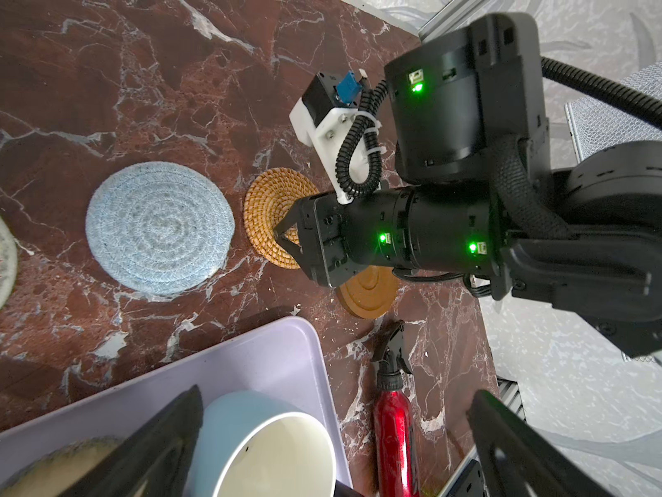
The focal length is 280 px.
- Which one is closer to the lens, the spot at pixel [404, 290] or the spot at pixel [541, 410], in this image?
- The spot at pixel [404, 290]
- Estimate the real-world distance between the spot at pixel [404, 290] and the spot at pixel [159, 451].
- 382 mm
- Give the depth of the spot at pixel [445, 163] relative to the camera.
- 143 mm
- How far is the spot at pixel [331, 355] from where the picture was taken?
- 327 mm
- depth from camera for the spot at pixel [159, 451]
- 75 mm
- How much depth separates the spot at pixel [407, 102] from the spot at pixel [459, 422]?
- 321 mm
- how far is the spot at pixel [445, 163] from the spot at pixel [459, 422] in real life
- 471 mm
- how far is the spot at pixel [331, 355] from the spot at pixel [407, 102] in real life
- 267 mm
